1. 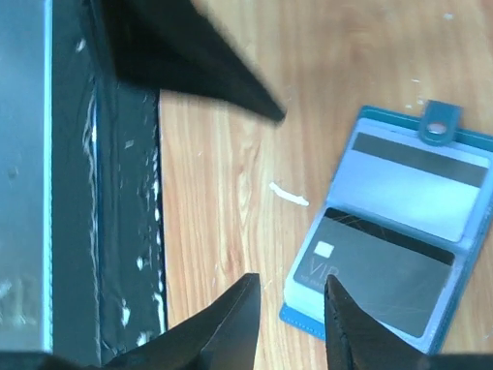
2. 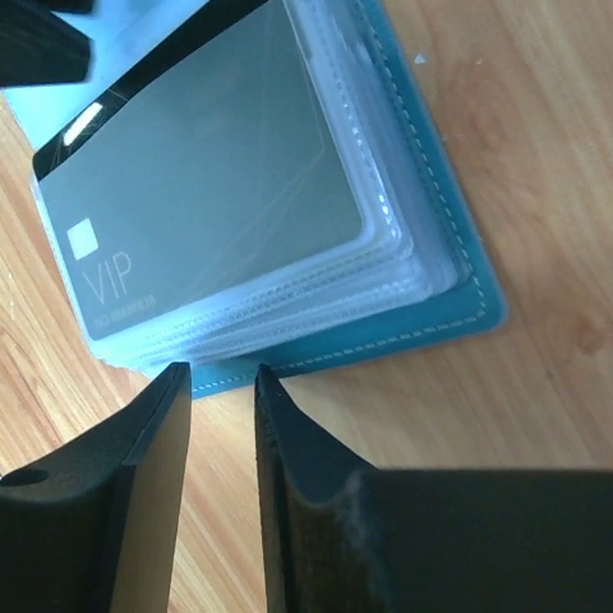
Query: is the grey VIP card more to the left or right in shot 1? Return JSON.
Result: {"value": "right"}
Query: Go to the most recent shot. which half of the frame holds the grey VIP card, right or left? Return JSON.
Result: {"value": "left"}
